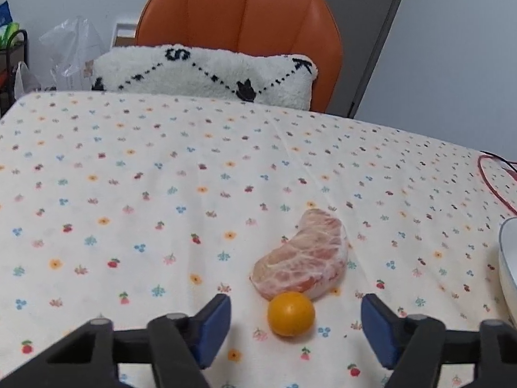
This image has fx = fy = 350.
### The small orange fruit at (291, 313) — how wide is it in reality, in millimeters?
25

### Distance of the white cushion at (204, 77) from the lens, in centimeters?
61.6

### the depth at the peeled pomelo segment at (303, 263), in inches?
8.1

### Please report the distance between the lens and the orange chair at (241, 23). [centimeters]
72.2

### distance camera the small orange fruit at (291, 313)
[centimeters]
17.5

